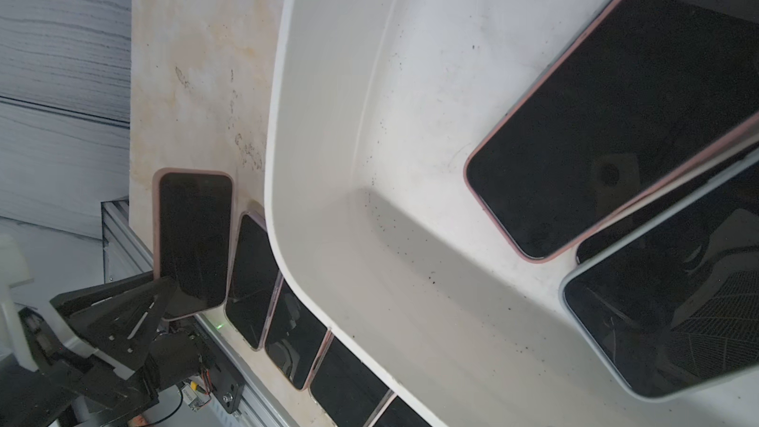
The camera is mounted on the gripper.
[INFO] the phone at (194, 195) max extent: 13.9 centimeters.
